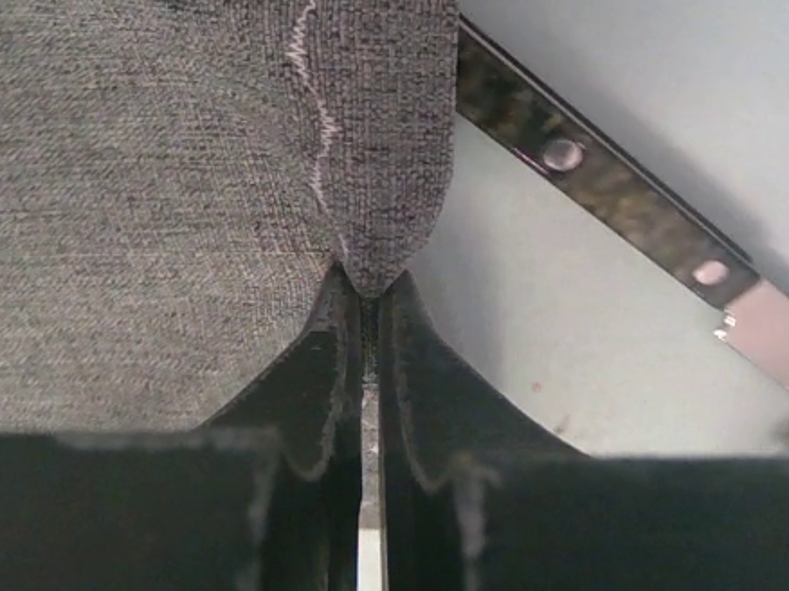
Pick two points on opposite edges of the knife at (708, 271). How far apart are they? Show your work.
Physical size ~ 1.4 cm
Edge pixels: (691, 292), (734, 243)
Apparent size = sqrt((734 - 691)**2 + (292 - 243)**2) = 65 px
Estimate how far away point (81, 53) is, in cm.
13.2
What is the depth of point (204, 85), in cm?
13.4
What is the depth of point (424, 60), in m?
0.127
